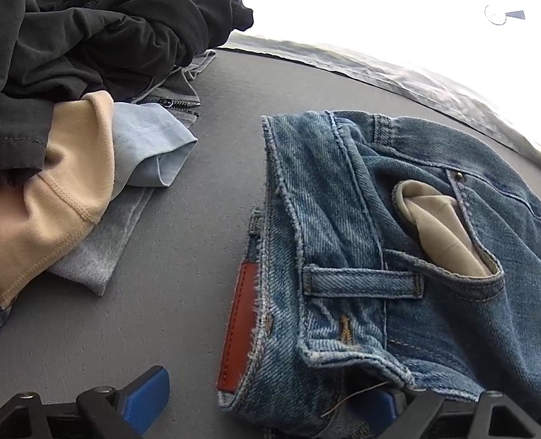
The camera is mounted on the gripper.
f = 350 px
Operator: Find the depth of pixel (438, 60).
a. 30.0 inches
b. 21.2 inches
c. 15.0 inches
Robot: c
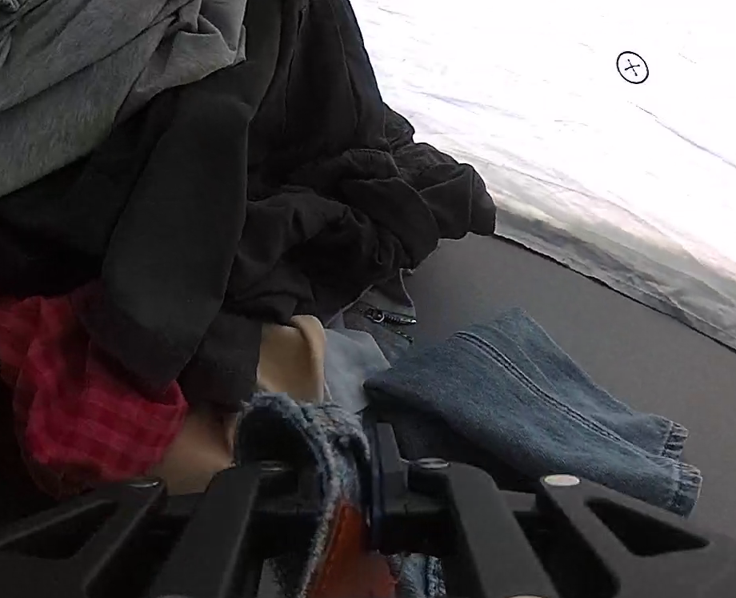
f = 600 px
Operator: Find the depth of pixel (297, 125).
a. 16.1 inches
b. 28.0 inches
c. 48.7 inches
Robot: a
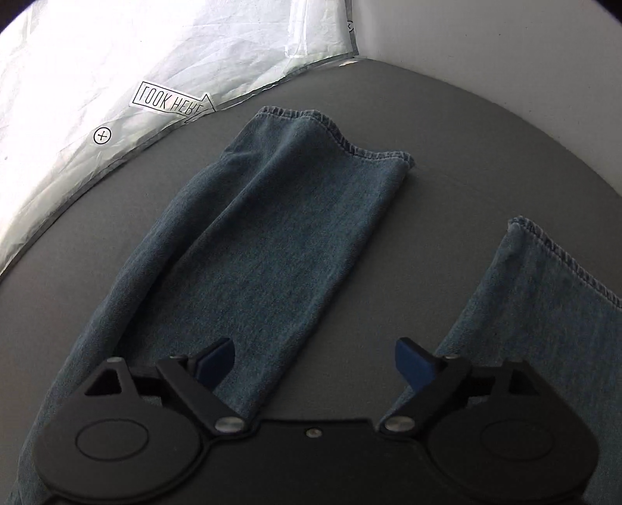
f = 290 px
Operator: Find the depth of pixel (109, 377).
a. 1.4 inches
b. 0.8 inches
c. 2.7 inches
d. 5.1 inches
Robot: c
